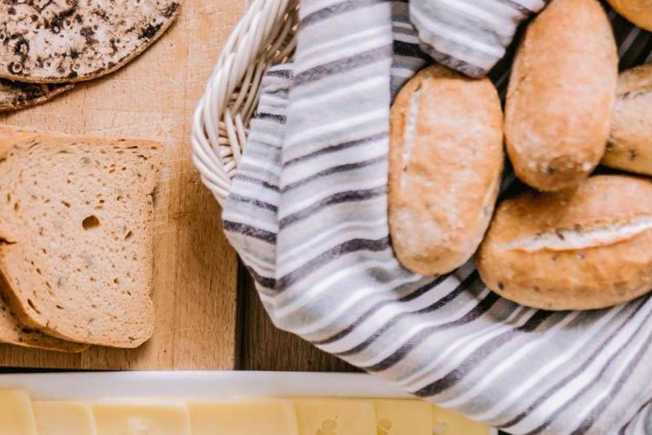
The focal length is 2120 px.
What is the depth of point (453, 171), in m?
1.057
